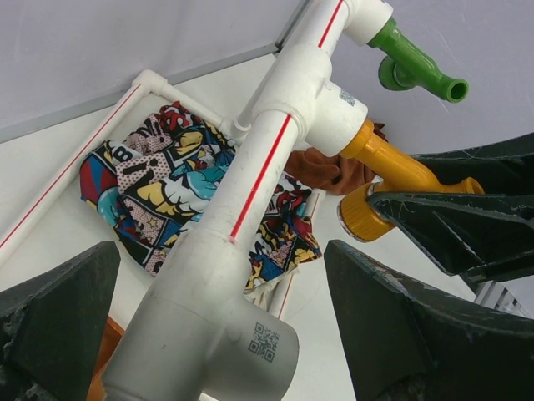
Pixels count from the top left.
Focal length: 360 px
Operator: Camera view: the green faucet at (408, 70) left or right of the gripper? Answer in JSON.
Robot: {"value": "right"}
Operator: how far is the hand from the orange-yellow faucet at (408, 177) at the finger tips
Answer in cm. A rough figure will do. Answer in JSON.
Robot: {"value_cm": 14}
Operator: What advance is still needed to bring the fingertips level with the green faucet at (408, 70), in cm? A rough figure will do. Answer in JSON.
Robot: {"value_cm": 21}
